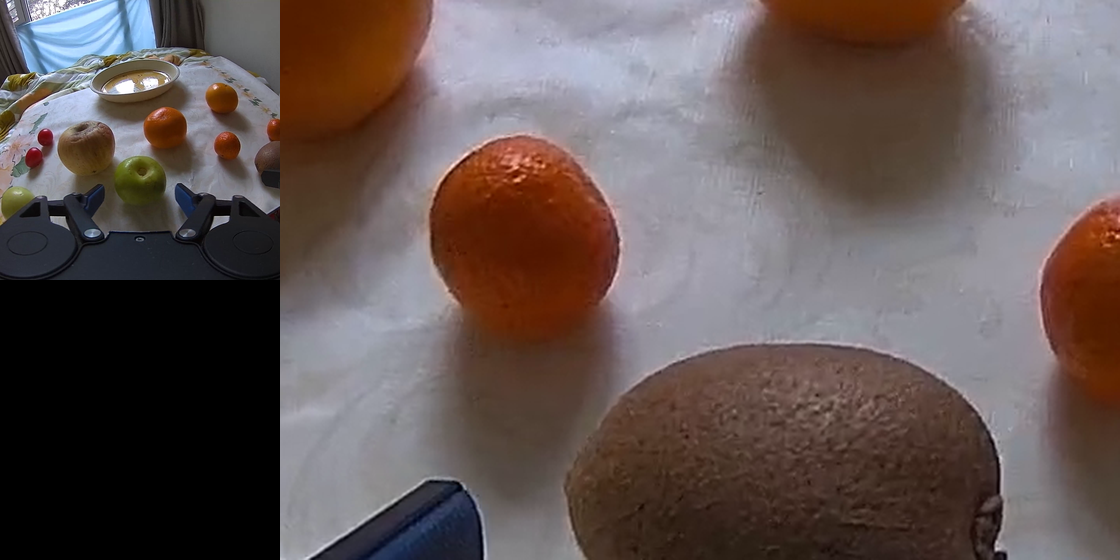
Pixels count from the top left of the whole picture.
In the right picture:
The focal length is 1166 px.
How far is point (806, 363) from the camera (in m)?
0.16
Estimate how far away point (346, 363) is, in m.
0.20
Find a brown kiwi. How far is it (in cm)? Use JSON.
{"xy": [786, 517], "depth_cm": 14.3}
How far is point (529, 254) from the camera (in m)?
0.19
